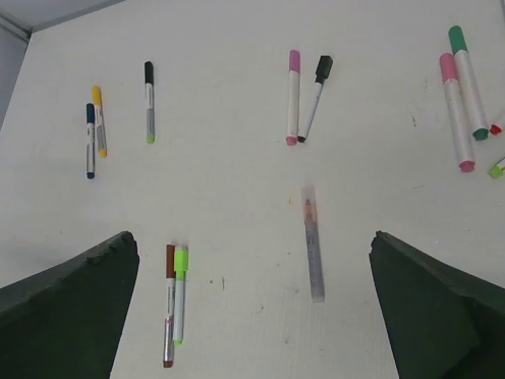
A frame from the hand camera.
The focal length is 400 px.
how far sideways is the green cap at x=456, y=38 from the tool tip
Right 19.6 centimeters
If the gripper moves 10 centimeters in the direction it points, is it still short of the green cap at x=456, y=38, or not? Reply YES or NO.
YES
